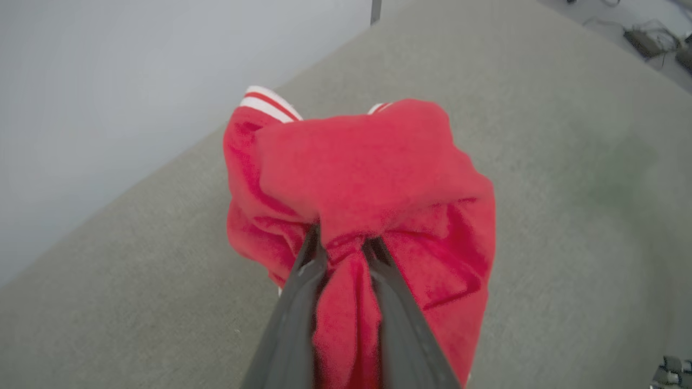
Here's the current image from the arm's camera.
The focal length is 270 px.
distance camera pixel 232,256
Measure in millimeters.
245 mm

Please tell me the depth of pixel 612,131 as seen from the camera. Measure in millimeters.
317 mm

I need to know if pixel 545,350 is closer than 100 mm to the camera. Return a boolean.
false

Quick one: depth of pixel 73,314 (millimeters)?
229 mm

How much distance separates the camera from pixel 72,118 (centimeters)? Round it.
30 cm

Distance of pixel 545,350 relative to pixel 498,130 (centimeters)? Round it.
23 cm

